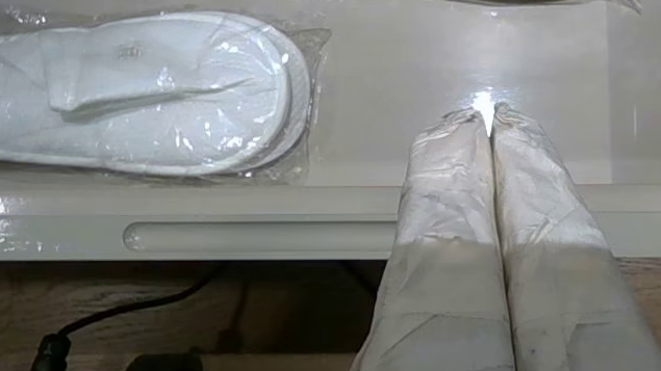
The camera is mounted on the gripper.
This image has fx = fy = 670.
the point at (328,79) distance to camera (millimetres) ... 493
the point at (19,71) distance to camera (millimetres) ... 486
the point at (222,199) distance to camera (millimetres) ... 289
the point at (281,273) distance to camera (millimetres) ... 891
